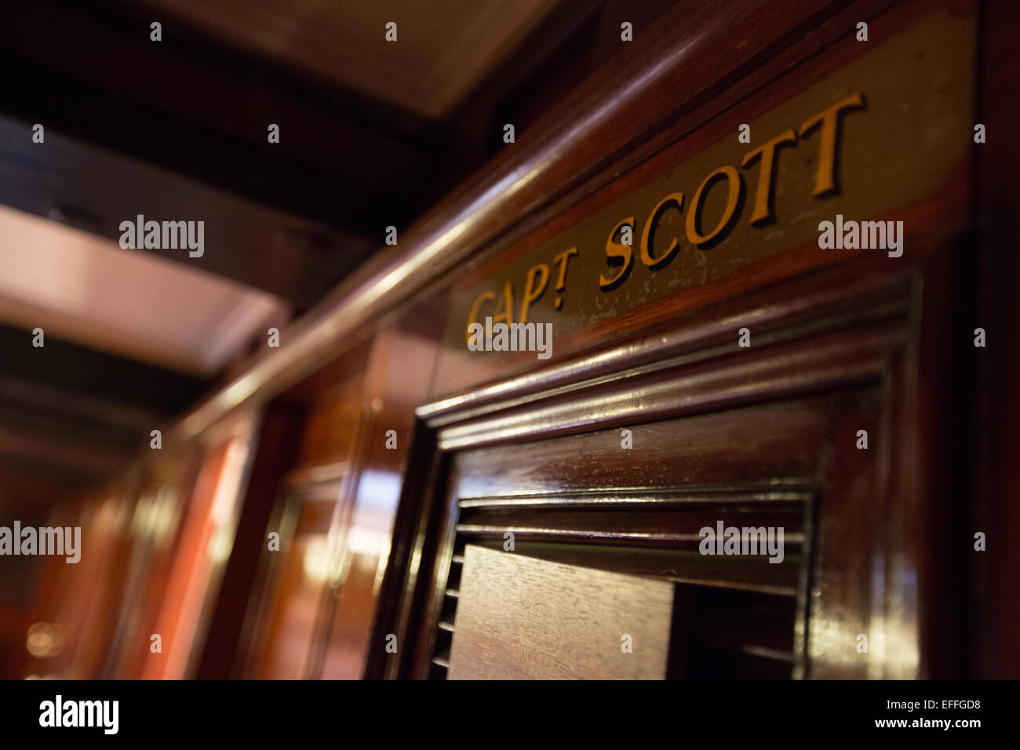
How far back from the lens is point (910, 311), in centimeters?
61.2 centimeters.

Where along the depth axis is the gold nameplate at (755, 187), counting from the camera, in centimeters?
77.1 centimeters.

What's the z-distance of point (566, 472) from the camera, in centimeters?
92.6 centimeters.

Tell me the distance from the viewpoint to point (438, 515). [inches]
44.7 inches.

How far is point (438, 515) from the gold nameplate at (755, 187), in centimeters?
53.2 centimeters.

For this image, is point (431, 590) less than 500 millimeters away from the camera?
Nope.

